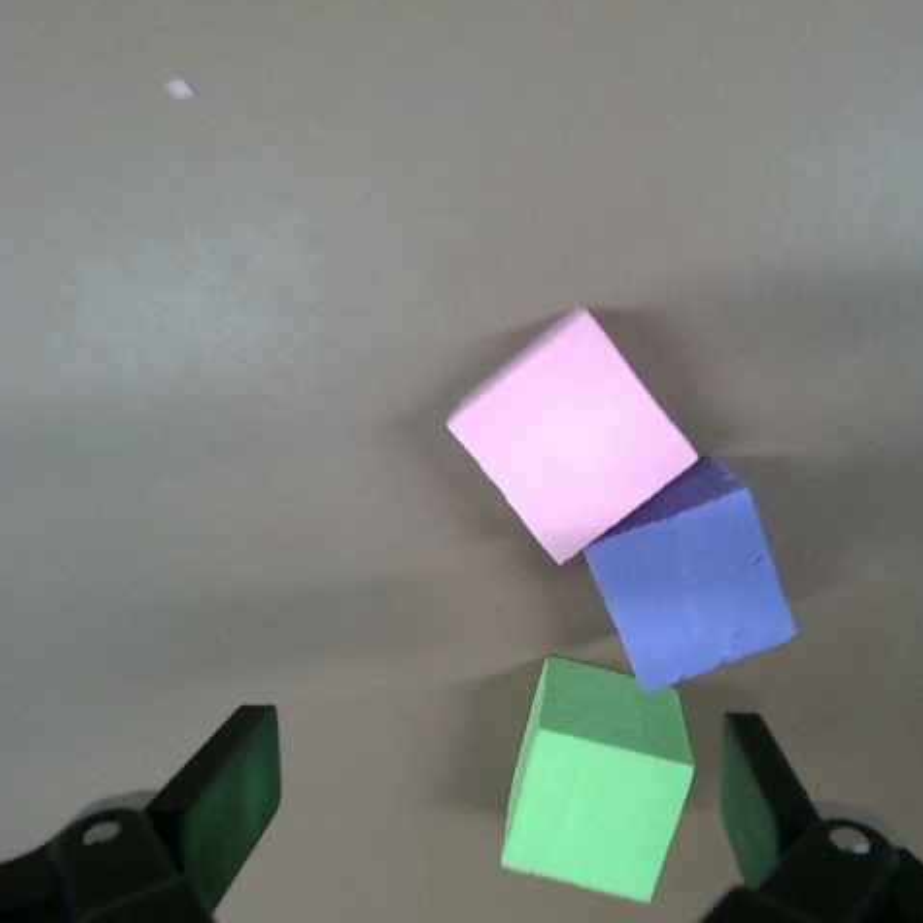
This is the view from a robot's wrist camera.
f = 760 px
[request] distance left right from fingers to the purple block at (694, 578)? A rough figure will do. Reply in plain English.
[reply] 6 centimetres to the right, approximately.
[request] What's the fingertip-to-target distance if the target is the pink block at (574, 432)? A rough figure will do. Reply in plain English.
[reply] I estimate 11 centimetres.
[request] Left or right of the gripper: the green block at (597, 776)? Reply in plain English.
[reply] My answer: right.
